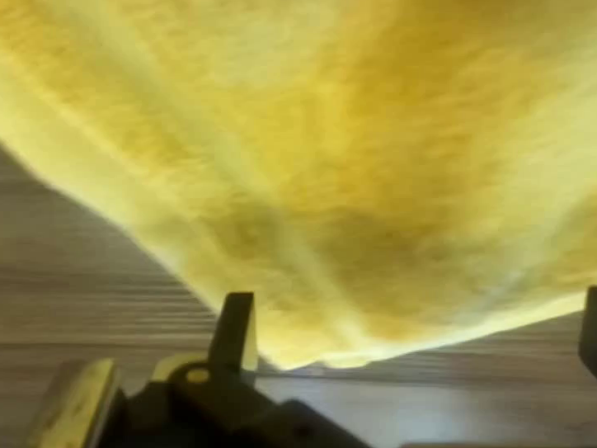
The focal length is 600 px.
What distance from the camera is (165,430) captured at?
103 millimetres

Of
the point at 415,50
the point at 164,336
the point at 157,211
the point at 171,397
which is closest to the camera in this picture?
the point at 171,397

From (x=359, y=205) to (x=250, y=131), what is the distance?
37 millimetres

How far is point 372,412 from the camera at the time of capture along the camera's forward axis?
27.7 centimetres

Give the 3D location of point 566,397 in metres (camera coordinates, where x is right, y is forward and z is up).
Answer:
(0.118, 0.260, -0.076)

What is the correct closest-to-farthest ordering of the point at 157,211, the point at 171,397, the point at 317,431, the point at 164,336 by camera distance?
the point at 317,431 → the point at 171,397 → the point at 157,211 → the point at 164,336

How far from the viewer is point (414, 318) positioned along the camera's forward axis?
187mm

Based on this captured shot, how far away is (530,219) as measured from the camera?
0.165 m

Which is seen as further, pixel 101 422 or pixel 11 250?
pixel 11 250

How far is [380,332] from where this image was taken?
19.1 cm

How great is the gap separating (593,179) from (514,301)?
4.4 cm

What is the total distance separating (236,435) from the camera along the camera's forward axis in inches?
3.73

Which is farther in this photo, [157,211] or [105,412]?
[157,211]

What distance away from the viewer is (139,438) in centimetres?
10.1

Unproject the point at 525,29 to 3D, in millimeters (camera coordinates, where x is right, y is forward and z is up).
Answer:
(50, 134, 43)

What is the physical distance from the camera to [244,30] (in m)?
0.136

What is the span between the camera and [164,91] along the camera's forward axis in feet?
0.474

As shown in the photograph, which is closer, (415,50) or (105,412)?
(105,412)

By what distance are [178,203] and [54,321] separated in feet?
0.316

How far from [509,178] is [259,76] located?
0.227 ft

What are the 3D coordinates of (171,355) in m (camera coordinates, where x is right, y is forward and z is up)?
(-0.050, 0.242, -0.053)

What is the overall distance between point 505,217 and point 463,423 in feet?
0.507
